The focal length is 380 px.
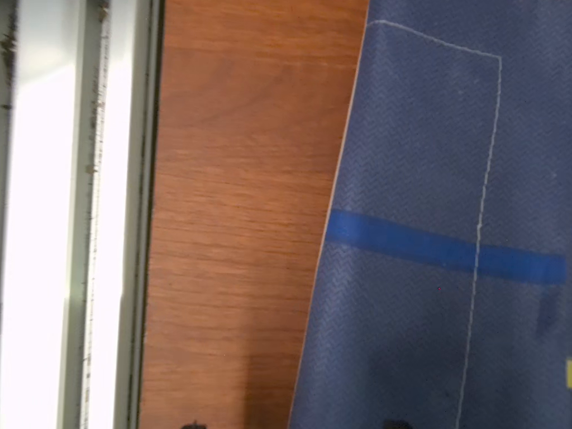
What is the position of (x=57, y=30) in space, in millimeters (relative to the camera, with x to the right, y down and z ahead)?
(-72, -54, 126)

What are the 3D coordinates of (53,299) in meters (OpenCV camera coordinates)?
(-0.074, 0.026, 0.123)

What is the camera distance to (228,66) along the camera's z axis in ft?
0.423

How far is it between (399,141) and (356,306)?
49 millimetres

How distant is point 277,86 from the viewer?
129 mm

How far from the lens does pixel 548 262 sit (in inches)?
4.70

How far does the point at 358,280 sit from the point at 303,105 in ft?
0.191

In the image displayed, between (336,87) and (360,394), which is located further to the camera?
(336,87)

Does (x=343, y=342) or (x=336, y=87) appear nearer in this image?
(x=343, y=342)

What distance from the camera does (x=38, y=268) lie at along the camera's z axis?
12.3 cm

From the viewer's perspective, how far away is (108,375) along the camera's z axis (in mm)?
122

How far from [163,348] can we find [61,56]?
93mm

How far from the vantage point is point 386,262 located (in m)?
0.113

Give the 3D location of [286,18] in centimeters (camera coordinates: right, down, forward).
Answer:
(0.1, -6.1, 13.0)

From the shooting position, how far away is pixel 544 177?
0.122 m

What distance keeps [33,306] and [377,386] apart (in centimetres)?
11.1

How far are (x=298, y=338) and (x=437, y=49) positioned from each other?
0.326 ft

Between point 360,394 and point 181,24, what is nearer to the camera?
point 360,394

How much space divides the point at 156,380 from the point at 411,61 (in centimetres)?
12.7

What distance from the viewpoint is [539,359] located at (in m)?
0.116

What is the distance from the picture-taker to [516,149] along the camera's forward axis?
0.400 feet
